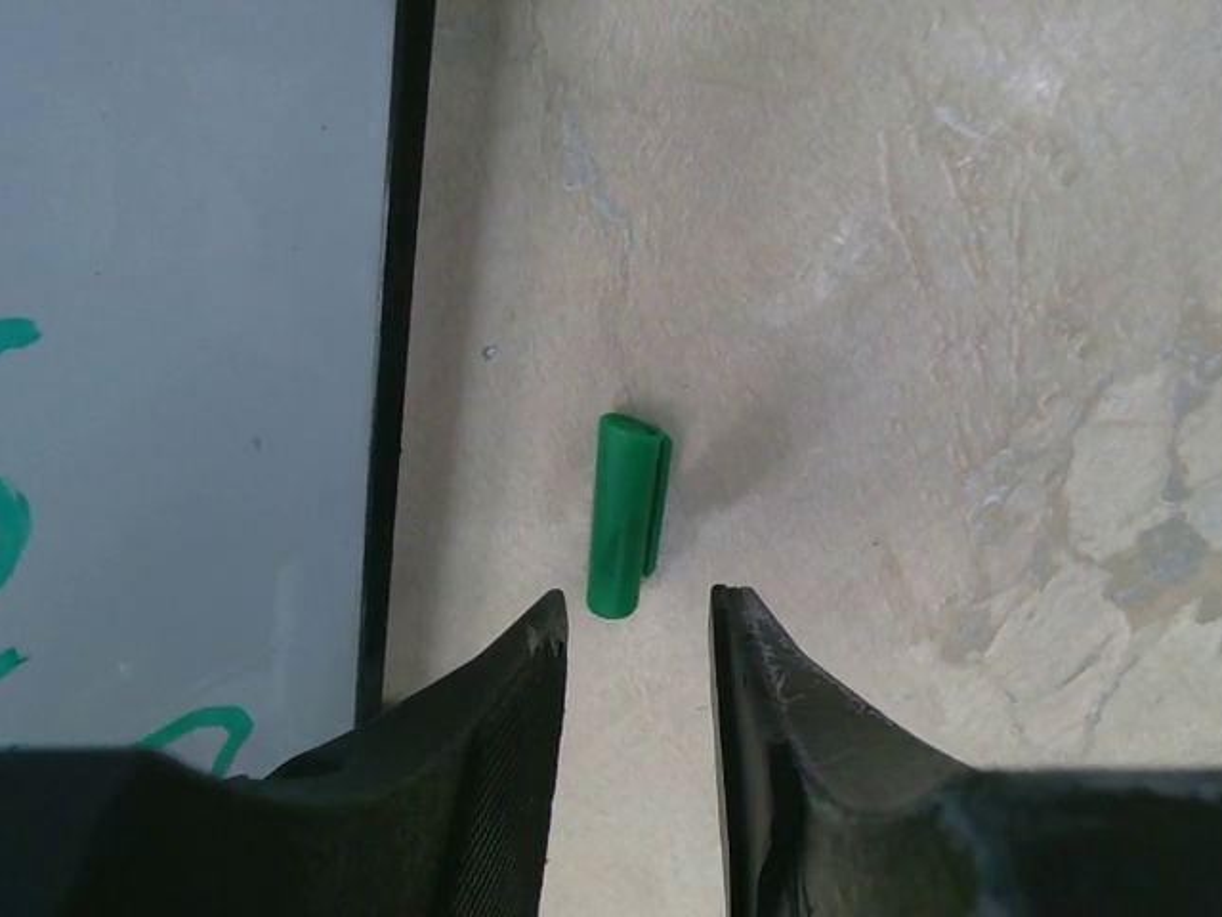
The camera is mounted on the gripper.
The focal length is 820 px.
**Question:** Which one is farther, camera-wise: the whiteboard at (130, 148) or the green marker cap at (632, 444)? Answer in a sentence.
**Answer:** Checking the whiteboard at (130, 148) against the green marker cap at (632, 444), the farther from the camera turns out to be the green marker cap.

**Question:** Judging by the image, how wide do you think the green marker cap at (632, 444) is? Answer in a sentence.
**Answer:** Measured across, the green marker cap at (632, 444) comes to 0.5 in.

